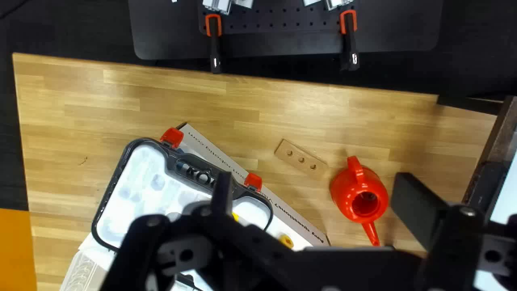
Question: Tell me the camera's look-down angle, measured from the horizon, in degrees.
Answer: Roughly 75 deg

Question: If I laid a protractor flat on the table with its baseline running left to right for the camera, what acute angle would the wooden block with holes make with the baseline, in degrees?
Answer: Roughly 31 deg

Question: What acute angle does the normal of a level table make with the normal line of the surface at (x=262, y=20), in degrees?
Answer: Roughly 4 deg

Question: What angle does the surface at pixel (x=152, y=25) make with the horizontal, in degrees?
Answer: Roughly 1 deg

